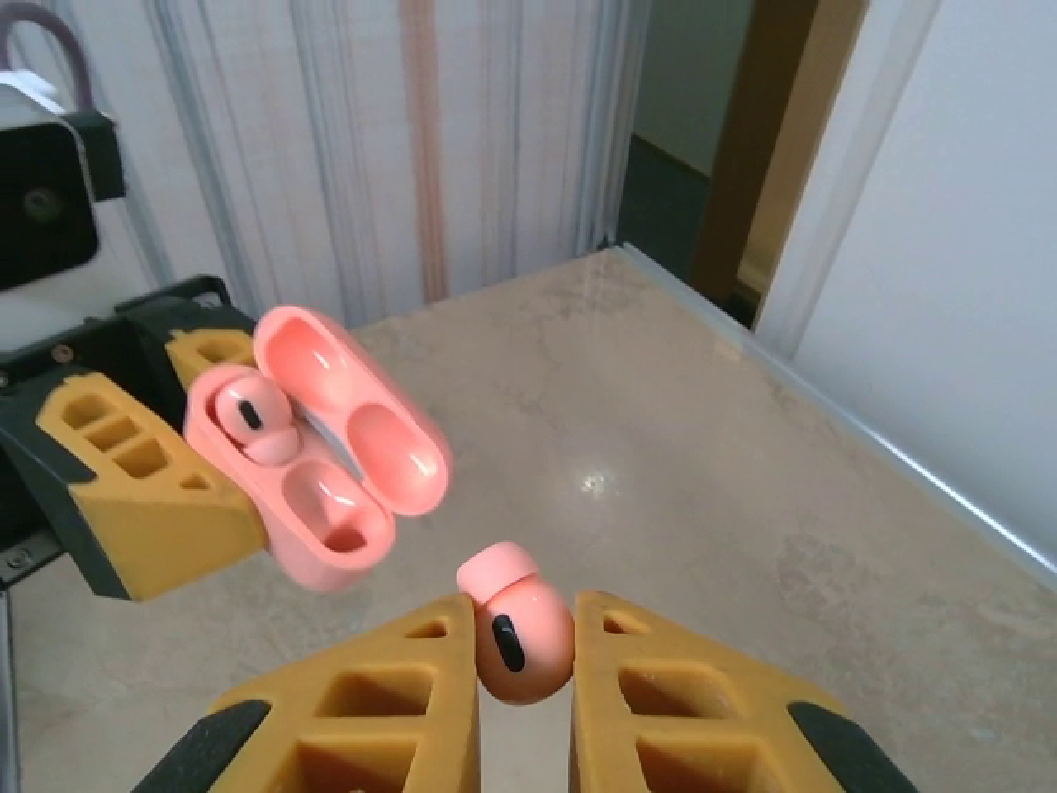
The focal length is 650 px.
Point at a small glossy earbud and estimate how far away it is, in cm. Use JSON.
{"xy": [522, 615], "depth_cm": 8.6}
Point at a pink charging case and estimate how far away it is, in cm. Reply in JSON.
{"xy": [327, 519], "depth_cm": 14.7}
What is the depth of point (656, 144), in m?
3.106
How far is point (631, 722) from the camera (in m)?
0.061
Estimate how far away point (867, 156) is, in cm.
64.1
